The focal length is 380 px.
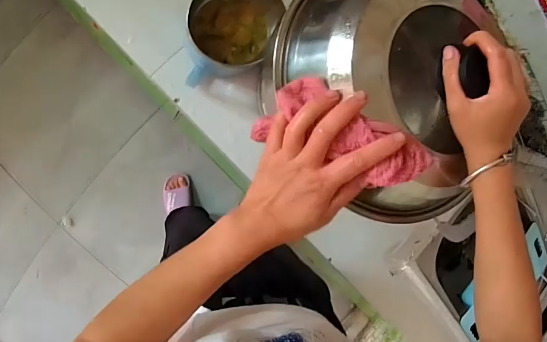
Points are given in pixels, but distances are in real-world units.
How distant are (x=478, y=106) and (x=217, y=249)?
0.884ft

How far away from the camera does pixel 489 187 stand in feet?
1.040

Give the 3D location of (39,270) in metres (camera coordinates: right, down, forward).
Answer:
(-0.909, 0.333, 1.200)

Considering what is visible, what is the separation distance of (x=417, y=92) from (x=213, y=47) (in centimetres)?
30.2

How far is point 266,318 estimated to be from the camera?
40.0cm

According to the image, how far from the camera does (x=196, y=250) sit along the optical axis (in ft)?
1.089

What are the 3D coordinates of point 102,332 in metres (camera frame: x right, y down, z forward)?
(-0.164, 0.142, 0.299)

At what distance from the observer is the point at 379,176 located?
12.84 inches

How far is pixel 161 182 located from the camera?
1.263m

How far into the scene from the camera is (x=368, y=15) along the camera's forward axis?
317 millimetres

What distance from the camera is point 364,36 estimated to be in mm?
318

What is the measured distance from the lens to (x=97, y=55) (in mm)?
1163

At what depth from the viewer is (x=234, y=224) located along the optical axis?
0.338m

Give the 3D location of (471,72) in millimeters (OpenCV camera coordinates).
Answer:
(171, -94, 292)
